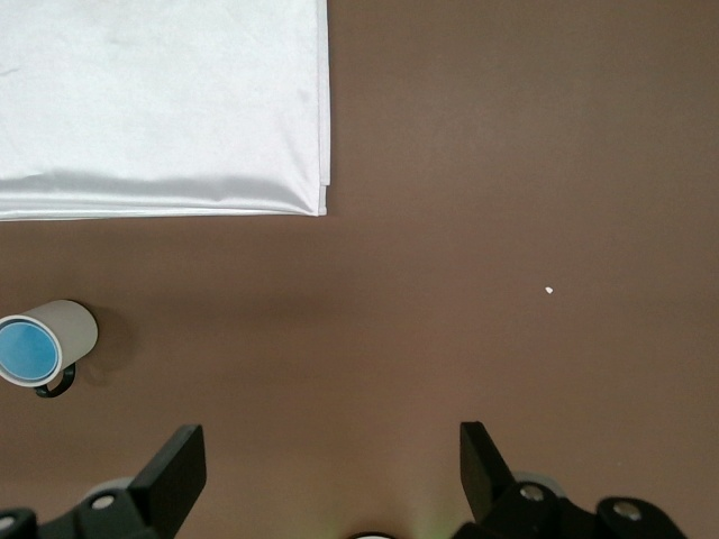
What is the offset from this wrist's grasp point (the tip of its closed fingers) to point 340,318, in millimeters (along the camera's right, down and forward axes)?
(-18, 5, 437)

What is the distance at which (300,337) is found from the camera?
23.94 inches

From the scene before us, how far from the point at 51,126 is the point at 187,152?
7.03 inches

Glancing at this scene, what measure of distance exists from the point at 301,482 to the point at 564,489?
0.396 metres

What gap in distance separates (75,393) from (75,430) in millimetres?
62

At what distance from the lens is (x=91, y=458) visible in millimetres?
661

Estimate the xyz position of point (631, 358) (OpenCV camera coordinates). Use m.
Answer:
(0.376, 0.122, 0.601)

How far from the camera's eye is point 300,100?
21.12 inches

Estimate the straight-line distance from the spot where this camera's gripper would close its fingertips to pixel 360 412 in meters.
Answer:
0.488

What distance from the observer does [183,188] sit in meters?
0.561

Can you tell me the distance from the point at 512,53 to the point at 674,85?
0.202 meters

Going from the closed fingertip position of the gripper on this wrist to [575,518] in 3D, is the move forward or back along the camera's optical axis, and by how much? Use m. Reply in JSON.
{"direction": "back", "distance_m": 0.062}

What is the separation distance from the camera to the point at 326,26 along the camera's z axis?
20.36 inches

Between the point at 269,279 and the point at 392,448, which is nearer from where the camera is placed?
the point at 269,279

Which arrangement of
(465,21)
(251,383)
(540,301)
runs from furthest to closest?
(251,383)
(540,301)
(465,21)

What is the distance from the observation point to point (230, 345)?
0.614 meters

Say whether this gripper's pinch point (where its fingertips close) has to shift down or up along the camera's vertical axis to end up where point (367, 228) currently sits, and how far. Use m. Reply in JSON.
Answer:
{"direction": "up", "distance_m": 0.116}

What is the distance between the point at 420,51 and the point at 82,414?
699mm

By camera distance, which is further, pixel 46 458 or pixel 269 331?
pixel 46 458

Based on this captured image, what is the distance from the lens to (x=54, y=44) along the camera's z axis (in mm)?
534

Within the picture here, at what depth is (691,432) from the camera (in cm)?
62.2

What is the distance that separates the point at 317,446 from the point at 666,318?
523 mm

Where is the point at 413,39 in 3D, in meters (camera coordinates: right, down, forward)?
(0.063, -0.280, 0.523)

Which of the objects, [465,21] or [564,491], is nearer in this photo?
[465,21]

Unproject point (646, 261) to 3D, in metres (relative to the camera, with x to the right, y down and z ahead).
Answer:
(0.377, -0.014, 0.571)

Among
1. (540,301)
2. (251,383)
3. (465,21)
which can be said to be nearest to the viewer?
(465,21)

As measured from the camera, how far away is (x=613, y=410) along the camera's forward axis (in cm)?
61.8
